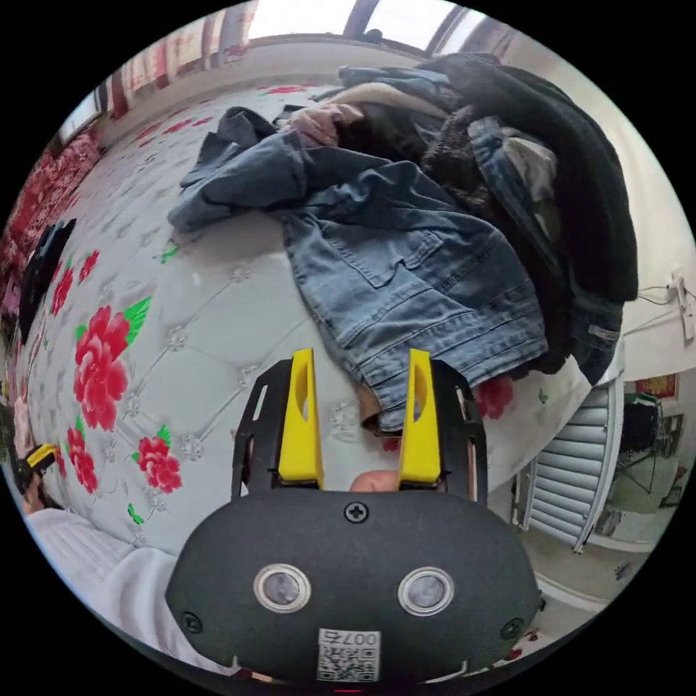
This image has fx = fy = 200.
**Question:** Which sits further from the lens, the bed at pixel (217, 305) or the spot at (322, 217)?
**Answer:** spot at (322, 217)

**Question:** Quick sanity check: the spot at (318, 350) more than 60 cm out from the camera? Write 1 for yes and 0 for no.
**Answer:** 0

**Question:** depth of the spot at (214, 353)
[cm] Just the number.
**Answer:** 23.6

